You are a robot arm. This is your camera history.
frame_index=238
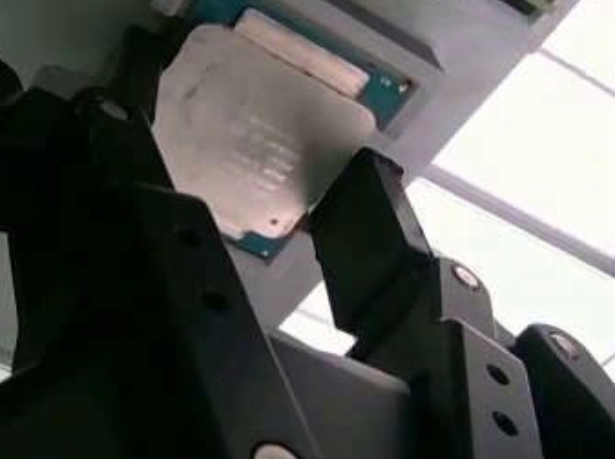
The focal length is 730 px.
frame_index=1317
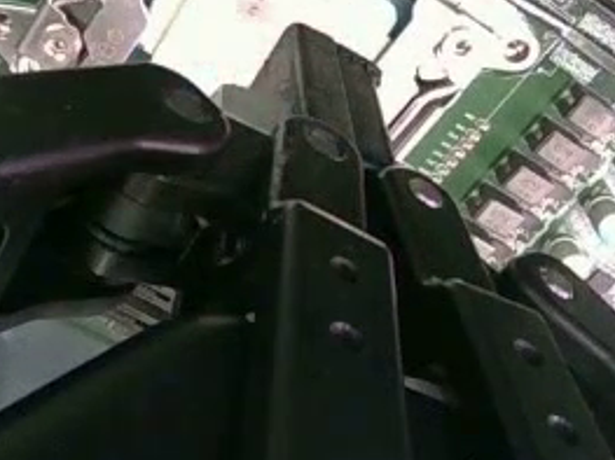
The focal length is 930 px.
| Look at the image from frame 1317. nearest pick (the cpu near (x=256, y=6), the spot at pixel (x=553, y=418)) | the spot at pixel (x=553, y=418) |
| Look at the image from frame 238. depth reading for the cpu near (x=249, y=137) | 14.8 centimetres |
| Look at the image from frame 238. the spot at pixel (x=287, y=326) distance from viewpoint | 21.2 centimetres |
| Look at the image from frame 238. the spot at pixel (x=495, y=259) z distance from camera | 20.3 centimetres |
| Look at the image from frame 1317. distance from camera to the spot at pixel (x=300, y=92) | 14.0 centimetres |
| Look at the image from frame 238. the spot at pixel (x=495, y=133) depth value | 17.7 centimetres |
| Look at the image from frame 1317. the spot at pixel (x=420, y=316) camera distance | 11.0 centimetres |
